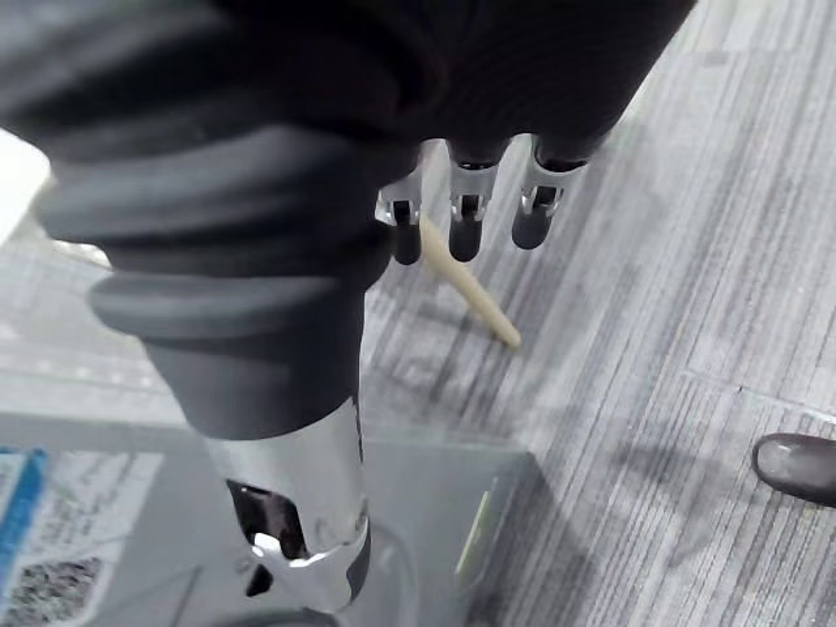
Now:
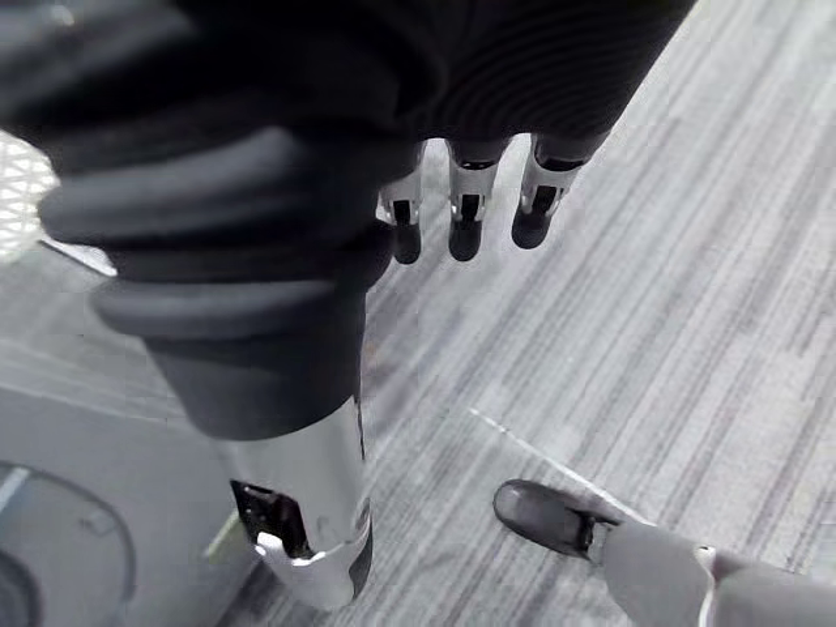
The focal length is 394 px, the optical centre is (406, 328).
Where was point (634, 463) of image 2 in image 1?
out of view
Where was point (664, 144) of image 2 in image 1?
[829, 20]
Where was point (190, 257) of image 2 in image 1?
on the gripper
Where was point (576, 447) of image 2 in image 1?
out of view
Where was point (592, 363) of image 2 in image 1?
[830, 287]
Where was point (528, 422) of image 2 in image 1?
[768, 373]
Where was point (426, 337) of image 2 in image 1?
[600, 304]
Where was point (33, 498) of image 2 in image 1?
hidden
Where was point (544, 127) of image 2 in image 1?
on the gripper
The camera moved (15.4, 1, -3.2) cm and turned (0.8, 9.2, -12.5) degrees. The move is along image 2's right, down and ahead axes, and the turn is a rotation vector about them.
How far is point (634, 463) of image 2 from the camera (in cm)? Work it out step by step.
In image 1: out of view, so can't triangulate
Depth by eye ≈ 50.6 cm
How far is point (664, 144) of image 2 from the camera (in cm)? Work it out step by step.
In image 1: (829, 20)
Lens distortion: too large to triangulate
Depth by eye ≈ 64.2 cm
